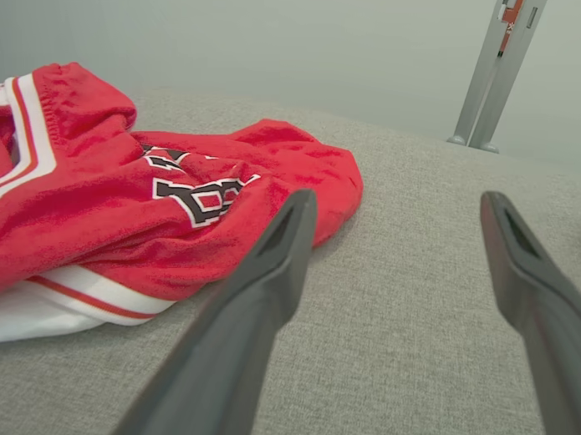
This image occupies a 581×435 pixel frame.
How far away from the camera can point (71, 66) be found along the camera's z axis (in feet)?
0.995

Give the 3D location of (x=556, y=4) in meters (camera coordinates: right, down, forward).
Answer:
(0.432, -0.354, 0.567)

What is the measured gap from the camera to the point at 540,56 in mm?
620

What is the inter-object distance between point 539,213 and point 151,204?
0.998 ft

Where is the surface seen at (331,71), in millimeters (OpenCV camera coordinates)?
(74, -273, 743)

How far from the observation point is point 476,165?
0.396 m

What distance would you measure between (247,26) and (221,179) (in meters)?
0.584

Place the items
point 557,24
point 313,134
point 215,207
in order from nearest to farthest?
point 215,207
point 313,134
point 557,24

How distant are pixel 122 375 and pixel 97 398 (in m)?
0.013

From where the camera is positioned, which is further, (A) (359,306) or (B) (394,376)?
(A) (359,306)

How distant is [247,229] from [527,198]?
0.269 m

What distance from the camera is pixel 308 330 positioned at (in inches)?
9.11

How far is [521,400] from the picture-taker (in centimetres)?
19.9

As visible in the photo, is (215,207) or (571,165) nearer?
(215,207)

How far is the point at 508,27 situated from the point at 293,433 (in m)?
0.699

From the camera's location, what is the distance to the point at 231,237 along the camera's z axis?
22.6cm

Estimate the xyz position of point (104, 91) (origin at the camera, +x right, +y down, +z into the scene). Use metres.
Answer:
(-0.129, -0.090, 0.312)

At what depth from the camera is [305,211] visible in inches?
3.85

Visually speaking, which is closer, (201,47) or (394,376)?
(394,376)

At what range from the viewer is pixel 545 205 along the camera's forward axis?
0.336 metres

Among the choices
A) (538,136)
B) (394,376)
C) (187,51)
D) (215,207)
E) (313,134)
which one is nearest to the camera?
(394,376)

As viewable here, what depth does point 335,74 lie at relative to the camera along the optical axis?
0.745 metres

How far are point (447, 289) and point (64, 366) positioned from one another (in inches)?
8.13
